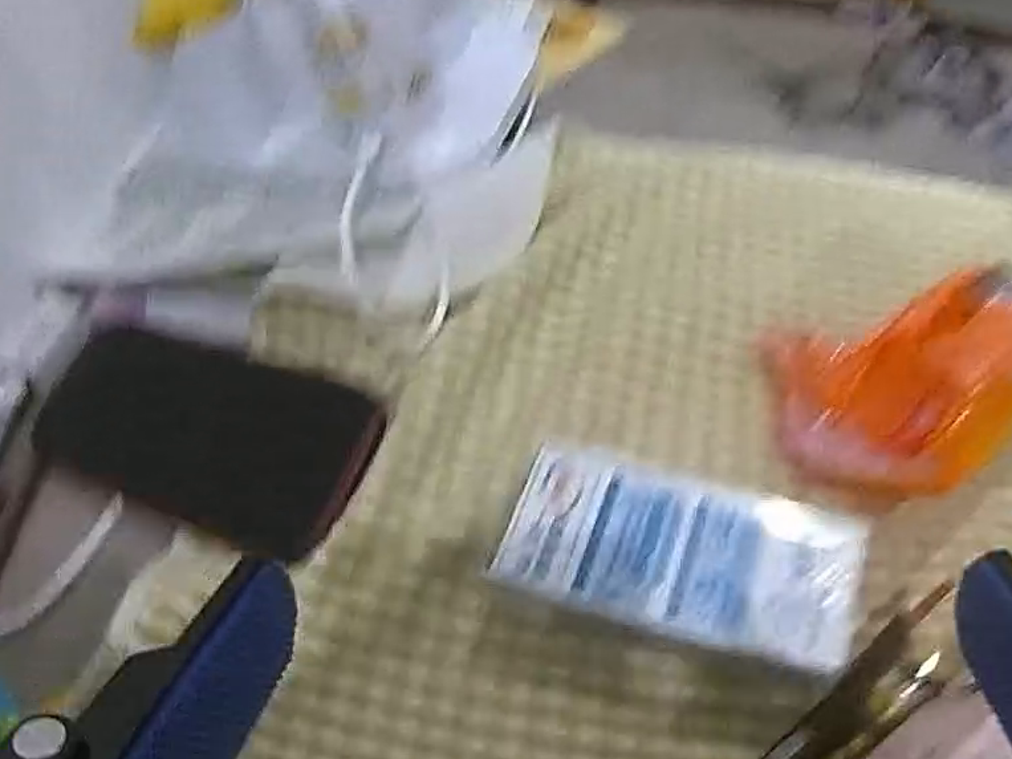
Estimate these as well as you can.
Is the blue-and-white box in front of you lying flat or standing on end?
Lying flat
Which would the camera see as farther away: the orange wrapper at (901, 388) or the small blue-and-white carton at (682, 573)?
The orange wrapper
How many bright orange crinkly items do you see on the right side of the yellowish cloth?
One
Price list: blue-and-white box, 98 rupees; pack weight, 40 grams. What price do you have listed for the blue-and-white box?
The blue-and-white box is listed at 98 rupees.
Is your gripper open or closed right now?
Open
